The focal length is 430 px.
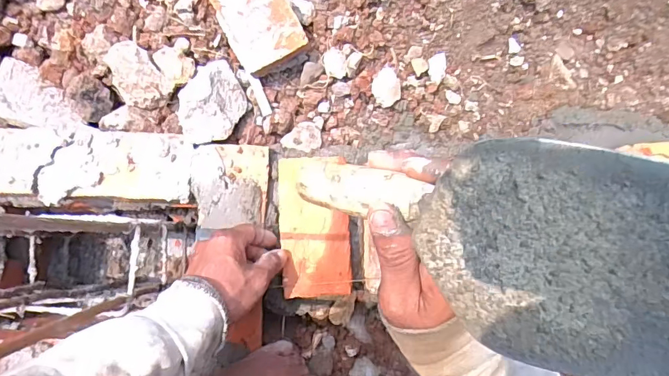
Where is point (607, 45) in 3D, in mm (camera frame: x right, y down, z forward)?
(345, -179, 547)

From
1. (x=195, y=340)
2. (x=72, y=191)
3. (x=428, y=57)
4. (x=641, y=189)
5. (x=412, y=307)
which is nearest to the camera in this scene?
(x=641, y=189)

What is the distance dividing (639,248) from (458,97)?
0.434 meters

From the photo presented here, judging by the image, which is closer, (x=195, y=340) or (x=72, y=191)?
(x=195, y=340)

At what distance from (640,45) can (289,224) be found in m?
0.488

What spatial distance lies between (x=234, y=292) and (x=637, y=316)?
306 mm

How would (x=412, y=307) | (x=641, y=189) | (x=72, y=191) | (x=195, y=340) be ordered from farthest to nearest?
(x=72, y=191)
(x=195, y=340)
(x=412, y=307)
(x=641, y=189)

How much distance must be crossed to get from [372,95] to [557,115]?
232mm

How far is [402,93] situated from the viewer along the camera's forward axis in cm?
54.3

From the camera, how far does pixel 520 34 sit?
1.791 ft

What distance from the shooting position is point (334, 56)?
20.39 inches

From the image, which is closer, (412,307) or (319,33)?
(412,307)

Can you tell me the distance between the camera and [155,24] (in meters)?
0.506

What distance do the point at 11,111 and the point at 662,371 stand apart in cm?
62.2

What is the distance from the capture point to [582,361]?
0.536 feet

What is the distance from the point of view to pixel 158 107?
53.7 centimetres

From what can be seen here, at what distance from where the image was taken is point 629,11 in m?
0.533

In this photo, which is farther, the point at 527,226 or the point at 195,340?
the point at 195,340

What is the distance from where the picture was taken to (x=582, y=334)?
0.160m

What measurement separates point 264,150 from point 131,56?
0.610ft

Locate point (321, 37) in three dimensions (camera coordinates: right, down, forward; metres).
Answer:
(-0.016, -0.182, 0.525)

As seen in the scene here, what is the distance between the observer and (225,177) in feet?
1.641

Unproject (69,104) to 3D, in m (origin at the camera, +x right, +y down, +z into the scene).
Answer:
(-0.328, -0.103, 0.536)
